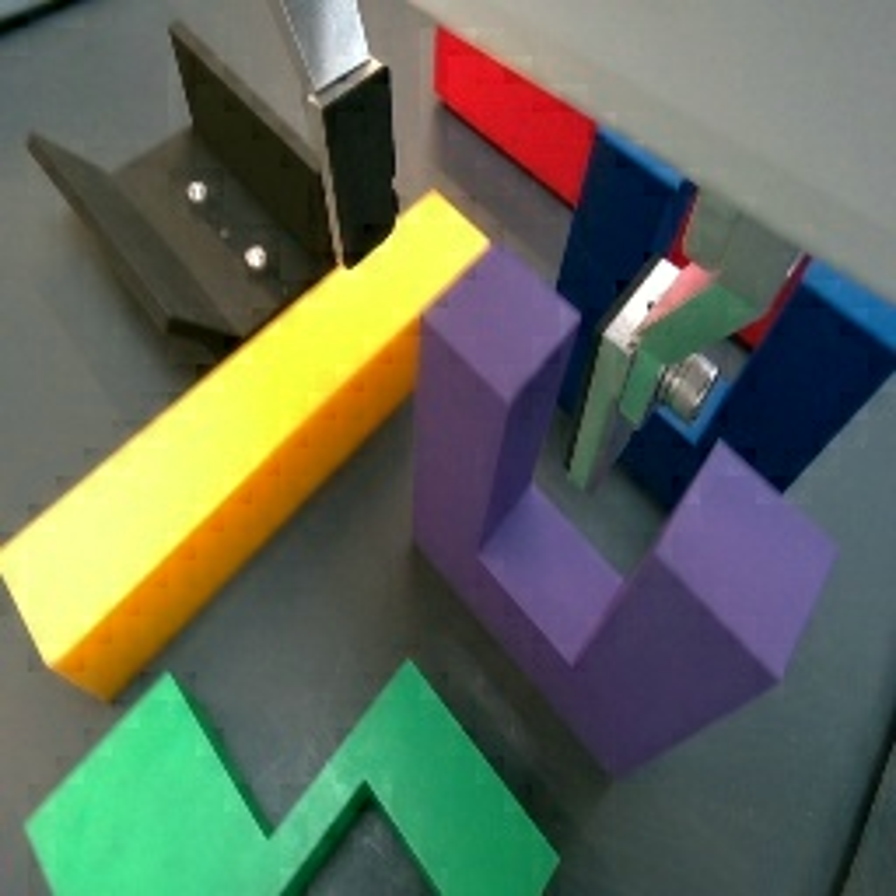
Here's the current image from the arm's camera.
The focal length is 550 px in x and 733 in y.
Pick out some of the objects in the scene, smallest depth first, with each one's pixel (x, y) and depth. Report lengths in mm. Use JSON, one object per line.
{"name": "purple U-shaped block", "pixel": [715, 614], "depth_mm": 110}
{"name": "green zigzag block", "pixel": [155, 806], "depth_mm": 151}
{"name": "blue U-shaped block", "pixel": [831, 348], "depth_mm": 154}
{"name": "yellow rectangular block", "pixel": [99, 582], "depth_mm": 169}
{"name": "black metal bracket", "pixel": [218, 225], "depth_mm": 280}
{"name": "red block", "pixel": [530, 124], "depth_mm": 302}

